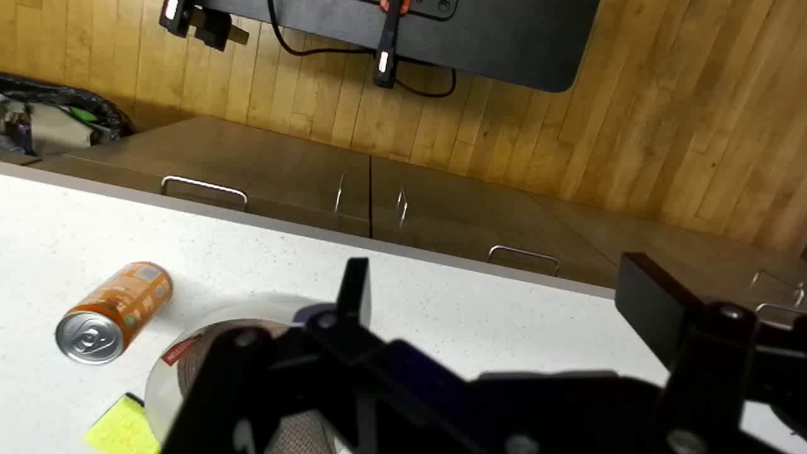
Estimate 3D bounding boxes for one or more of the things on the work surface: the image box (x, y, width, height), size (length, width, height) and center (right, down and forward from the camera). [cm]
- orange soda can: [55, 262, 118, 102], [6.1, 5.2, 10.5], [-26.5, 7.4, 44.3] cm

